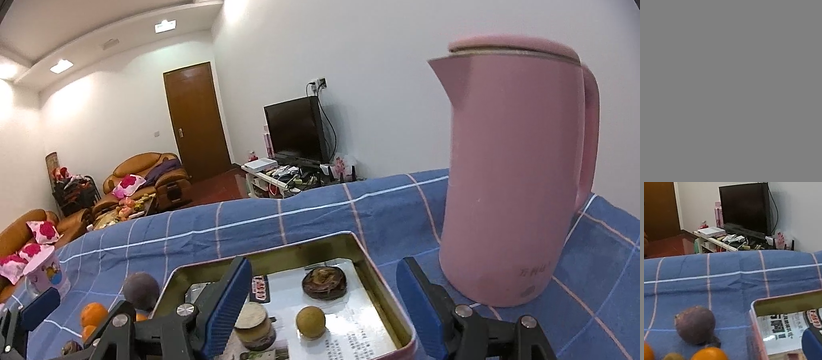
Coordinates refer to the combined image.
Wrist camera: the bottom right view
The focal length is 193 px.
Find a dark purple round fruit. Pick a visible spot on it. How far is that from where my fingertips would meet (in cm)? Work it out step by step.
Where the fingertips would meet: pixel (721, 324), depth ≈ 13.1 cm
Dark purple round fruit: pixel (695, 325), depth ≈ 21.4 cm
Ahead = object depth − fingertip depth = 21.4 − 13.1 = 8.3 cm
Right of the fingertips ≈ -3.0 cm
Down from the fingertips ≈ 2.3 cm
Total distance = √(ahead² + right² + down²) = √(8.3² + (-3.0)² + 2.3²) = 9.1 cm
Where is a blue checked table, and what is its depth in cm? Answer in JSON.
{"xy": [714, 285], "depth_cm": 29.7}
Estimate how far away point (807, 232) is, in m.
1.311
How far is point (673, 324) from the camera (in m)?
0.267
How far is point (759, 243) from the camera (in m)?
1.518
